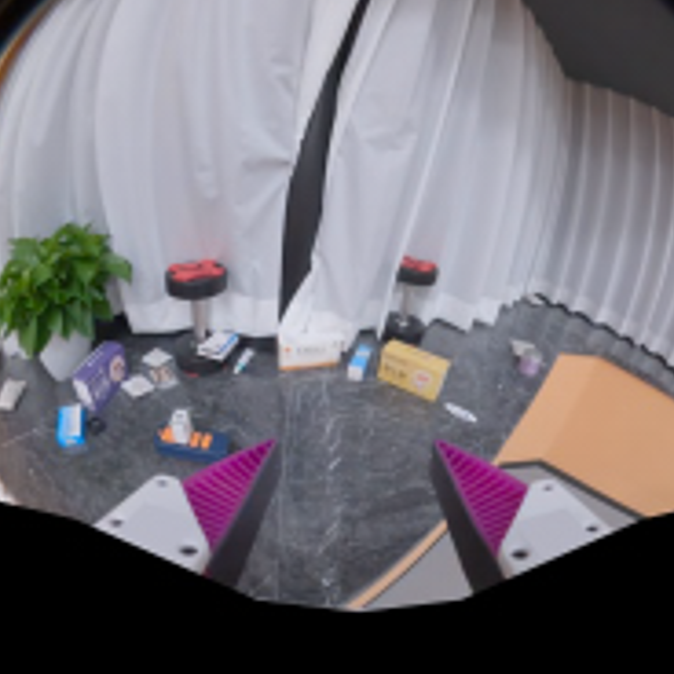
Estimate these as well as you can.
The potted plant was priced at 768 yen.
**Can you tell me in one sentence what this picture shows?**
A gripper with two magenta-lined fingers faces a dark marbled surface scattered with small boxes and other items, with a leafy plant on the left and white curtains behind.

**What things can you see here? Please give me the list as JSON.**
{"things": ["white curtains", "green potted plant", "two black and red objects on metal stems", "purple box", "yellow box", "white and orange box", "small blue and white boxes", "dark blue object with orange parts", "orange-tan panel", "dark marbled surface", "gripper fingers with magenta ridges"]}

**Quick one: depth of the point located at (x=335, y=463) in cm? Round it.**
Approximately 61 cm

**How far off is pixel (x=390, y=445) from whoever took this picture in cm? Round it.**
Approximately 67 cm

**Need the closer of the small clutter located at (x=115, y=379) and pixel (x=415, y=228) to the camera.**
The small clutter located at (x=115, y=379)

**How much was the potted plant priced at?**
The potted plant was priced at 768 yen.

